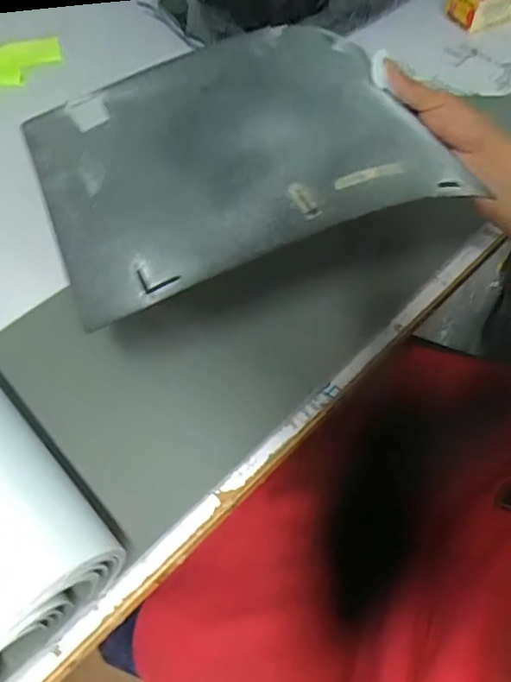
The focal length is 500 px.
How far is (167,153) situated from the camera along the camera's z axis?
0.39m

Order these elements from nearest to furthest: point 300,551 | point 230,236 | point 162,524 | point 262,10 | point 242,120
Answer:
point 230,236
point 242,120
point 300,551
point 162,524
point 262,10

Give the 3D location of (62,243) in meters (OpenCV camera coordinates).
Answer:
(-0.144, -0.073, 0.370)

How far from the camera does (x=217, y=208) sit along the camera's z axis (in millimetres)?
356

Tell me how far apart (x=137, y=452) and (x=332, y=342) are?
248 mm

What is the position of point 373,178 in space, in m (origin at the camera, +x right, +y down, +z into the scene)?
(0.086, -0.119, 0.361)

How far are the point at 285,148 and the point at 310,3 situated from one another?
483 millimetres

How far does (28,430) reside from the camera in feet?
1.24

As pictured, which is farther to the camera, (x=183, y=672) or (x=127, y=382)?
(x=127, y=382)

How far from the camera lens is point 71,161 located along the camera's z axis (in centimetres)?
40.2

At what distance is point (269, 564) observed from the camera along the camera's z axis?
1.627 ft

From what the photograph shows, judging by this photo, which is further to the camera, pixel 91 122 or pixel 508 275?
pixel 508 275

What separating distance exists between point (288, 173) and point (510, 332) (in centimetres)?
68.7

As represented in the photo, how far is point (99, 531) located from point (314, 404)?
20.5 centimetres

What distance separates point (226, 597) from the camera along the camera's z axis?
0.46 meters

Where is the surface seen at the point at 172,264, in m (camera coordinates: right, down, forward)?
(-0.058, -0.053, 0.344)

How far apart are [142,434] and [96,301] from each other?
0.24m

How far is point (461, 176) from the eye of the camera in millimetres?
405

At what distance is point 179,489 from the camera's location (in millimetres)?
564

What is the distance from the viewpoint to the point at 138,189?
1.247 feet

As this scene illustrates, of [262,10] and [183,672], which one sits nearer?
[183,672]

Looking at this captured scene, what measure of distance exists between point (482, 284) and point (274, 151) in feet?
2.23

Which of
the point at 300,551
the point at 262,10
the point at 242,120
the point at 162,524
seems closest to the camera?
the point at 242,120
